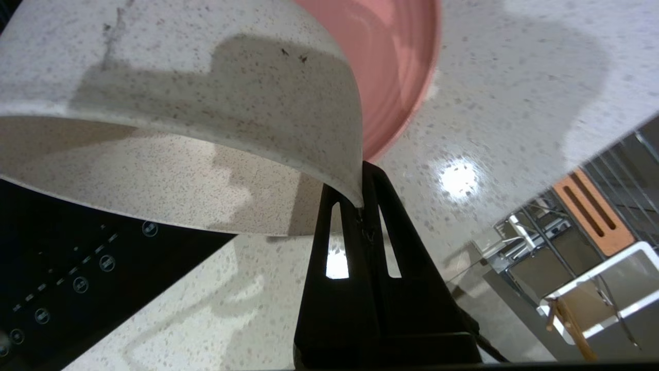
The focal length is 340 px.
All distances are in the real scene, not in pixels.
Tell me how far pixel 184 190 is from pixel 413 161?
146 millimetres

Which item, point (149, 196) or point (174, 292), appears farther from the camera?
point (174, 292)

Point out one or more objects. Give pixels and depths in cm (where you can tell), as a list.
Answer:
- round salmon-pink plate [396,61]: 21.3 cm
- pale speckled worktop [515,103]: 21.6 cm
- plain cream-white speckled bowl [205,103]

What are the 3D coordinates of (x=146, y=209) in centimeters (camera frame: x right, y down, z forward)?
(-10.0, 1.0, 18.4)

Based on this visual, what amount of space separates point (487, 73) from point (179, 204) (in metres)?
0.209

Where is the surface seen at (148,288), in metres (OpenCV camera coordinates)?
(-0.138, 0.074, 0.254)

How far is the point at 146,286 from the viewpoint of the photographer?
0.834 ft

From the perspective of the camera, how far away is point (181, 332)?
10.14 inches

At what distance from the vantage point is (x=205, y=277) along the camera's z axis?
0.249 metres

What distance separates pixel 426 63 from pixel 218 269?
0.651 feet

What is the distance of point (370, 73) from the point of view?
0.219 m

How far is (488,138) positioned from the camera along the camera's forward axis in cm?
22.1

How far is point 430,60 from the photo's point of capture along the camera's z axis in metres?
0.191

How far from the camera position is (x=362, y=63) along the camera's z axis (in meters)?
0.218

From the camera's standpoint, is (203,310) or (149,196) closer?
(149,196)

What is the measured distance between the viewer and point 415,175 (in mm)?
230

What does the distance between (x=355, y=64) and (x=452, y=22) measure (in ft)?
0.226
